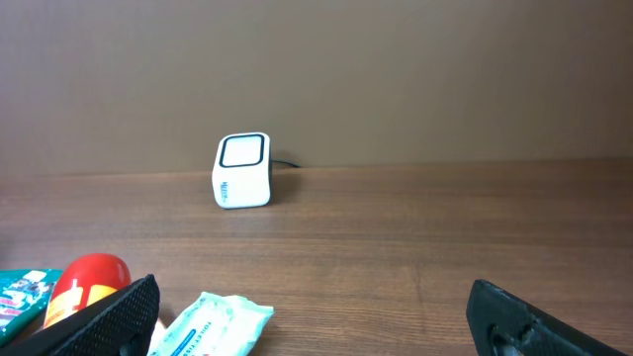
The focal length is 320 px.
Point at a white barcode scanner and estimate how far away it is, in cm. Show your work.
Pixel: (242, 168)
Opposite edges: (213, 172), (271, 168)
Size in pixels = sqrt((271 - 213)**2 + (172 - 168)**2) = 58 px
Real size ~ 9.2 cm
Depth = focal length * real size / size in pixels = 320 * 9.2 / 58 = 50.8 cm
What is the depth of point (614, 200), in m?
0.456
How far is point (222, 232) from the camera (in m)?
0.462
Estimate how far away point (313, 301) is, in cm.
33.4
